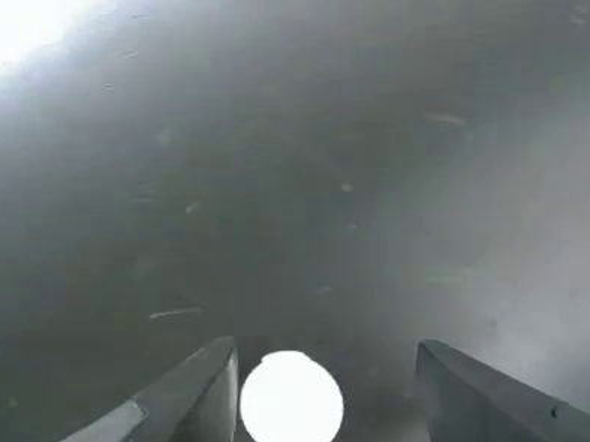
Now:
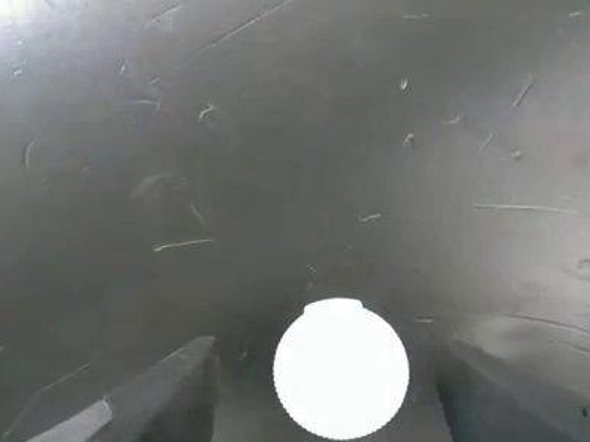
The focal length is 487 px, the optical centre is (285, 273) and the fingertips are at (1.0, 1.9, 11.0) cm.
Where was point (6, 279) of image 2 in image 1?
[20, 343]
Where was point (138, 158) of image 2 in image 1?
[135, 243]
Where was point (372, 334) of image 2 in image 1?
[312, 374]
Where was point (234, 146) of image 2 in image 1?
[212, 234]
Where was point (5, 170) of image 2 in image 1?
[22, 252]
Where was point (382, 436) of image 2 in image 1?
out of view
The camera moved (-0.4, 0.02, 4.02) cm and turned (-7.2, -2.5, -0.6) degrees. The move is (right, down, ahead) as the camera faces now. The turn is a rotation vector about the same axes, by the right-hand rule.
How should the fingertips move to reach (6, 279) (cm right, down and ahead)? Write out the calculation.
Match in image 1: (20, 343)
Lens distortion: small
With the camera's turn undone = (20, 343) rotated by (7.2, 2.5, 0.6) degrees = (49, 278)
Disparity in x = 49 - 6 = 43 px
Pixels from centre = 49 - 285 = -236 px
Depth = (focal length * move right - pixels from centre * move ahead) / disparity = (487 * (-0.4) - (-236) * 4.02) / 43 = (-194.8 - (-948.72)) / 43 = 753.92 / 43 = 17.5 cm
Right of the camera = (x - centre x) * depth / focal length = (6 - 285) * 17.5 / 487 = -10.0 cm
Down from the camera = (y - centre y) * depth / focal length = (279 - 273) * 17.5 / 487 = 0.2 cm
From the fingertips = (right, down, depth) - fingertips = (-10.0, 0.2, 17.5) - (1.0, 1.9, 11.0) = (-11.0, -1.7, 6.5) cm
Is that point where the fingertips would close? no
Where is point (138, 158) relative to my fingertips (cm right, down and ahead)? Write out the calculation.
Match in image 1: (135, 243)
Lens distortion: small
With the camera's turn undone = (135, 243) rotated by (7.2, 2.5, 0.6) degrees = (156, 180)
Disparity in y = 180 - 158 = 22 px
Pixels from centre = 180 - 273 = -93 px
Depth = (focal length * move down - pixels from centre * move ahead) / disparity = (487 * 0.02 - (-93) * 4.02) / 22 = (9.74 - (-373.86)) / 22 = 383.6 / 22 = 17.4 cm
Right of the camera = (x - centre x) * depth / focal length = (138 - 285) * 17.4 / 487 = -5.3 cm
Down from the camera = (y - centre y) * depth / focal length = (158 - 273) * 17.4 / 487 = -4.1 cm
From the fingertips = (right, down, depth) - fingertips = (-5.3, -4.1, 17.4) - (1.0, 1.9, 11.0) = (-6.3, -6.0, 6.4) cm
Is that point where the fingertips would close? no
